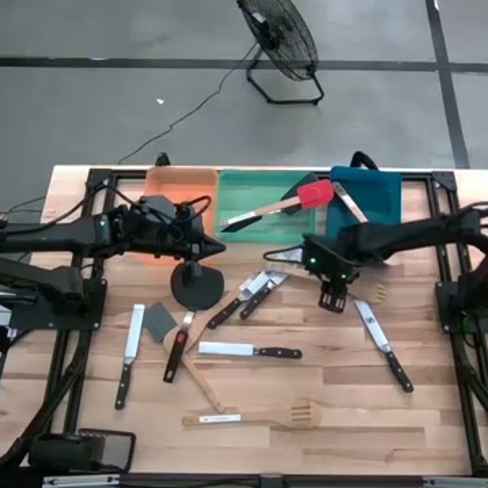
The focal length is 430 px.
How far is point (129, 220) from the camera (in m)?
0.748
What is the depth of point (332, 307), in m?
0.929
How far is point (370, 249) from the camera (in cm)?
78.0
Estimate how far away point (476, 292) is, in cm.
88.5
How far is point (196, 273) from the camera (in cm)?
80.9
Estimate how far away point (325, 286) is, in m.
0.975
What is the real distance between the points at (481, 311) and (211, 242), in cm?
59.4
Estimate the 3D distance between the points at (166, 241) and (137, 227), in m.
0.075
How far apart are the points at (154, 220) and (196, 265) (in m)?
0.129
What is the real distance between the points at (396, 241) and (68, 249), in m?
0.575
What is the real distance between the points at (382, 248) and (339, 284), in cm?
20.4
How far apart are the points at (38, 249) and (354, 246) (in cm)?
55.3
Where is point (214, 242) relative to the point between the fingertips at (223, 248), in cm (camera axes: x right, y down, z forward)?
-1.8, -1.1, -2.0
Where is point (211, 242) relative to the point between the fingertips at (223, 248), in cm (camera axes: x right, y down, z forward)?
-2.3, -1.1, -2.1
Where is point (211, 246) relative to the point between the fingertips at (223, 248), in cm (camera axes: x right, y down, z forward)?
-2.2, -0.3, -3.1
